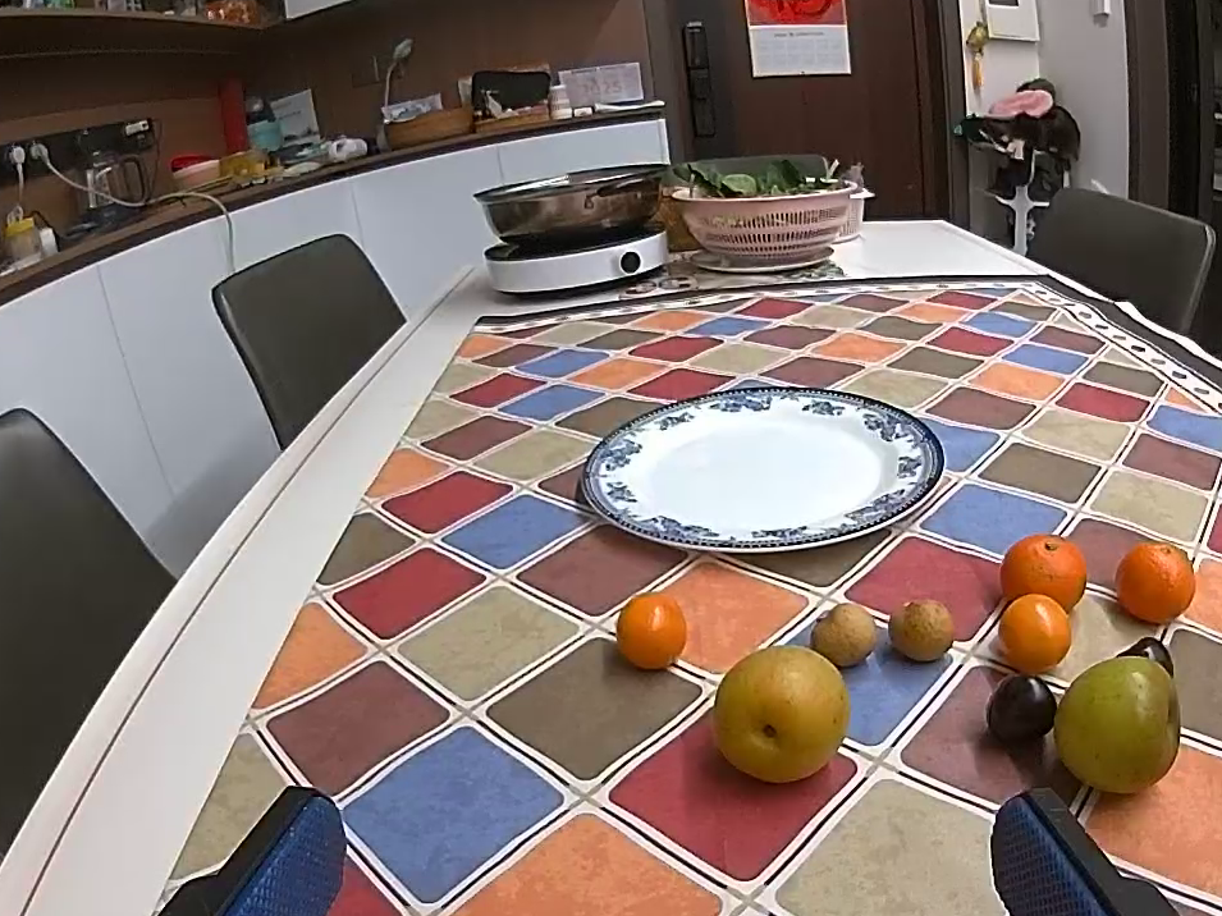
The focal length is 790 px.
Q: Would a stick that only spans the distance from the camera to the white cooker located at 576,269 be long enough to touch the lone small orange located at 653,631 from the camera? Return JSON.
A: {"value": "yes"}
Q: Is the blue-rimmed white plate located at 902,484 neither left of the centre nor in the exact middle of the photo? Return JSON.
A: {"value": "yes"}
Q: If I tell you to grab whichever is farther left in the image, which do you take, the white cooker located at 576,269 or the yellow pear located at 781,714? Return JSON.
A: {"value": "the white cooker"}
